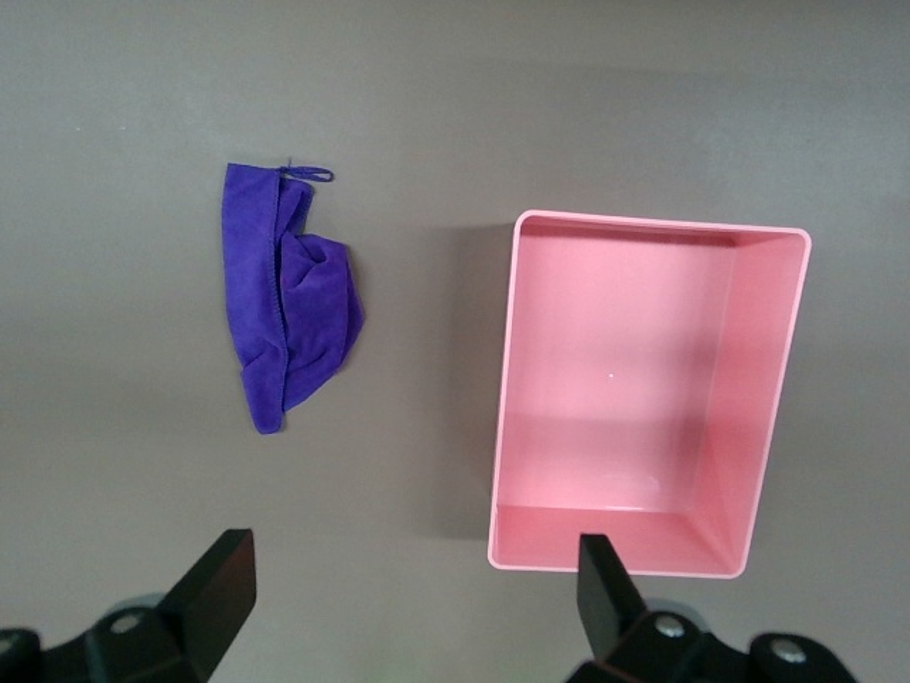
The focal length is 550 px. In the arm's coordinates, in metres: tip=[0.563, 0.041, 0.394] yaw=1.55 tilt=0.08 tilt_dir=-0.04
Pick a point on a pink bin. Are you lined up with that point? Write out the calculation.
Pink bin: at (649, 327)
Where the gripper would land: (444, 326)
Error right in the picture ≈ 0.204 m
Error up in the picture ≈ -0.004 m
Picture right, in the arm's axes = (cos(yaw), sin(yaw)) = (cos(1.55), sin(1.55)) = (0.021, 1.000)
Picture up, in the arm's axes = (-sin(yaw), cos(yaw)) = (-1.000, 0.021)
Move = error right × picture right + error up × picture up = 0.204 × (0.021, 1.000) + (-0.004) × (-1.000, 0.021) = (0.008, 0.204) m
Target = tip + move = (0.563, 0.041) + (0.008, 0.204) = (0.571, 0.245) m
Length of the move = √(0.008² + 0.204²) = 0.204 m
Lined up (within 0.02 m)? 0.204 ≥ 0.02, so no
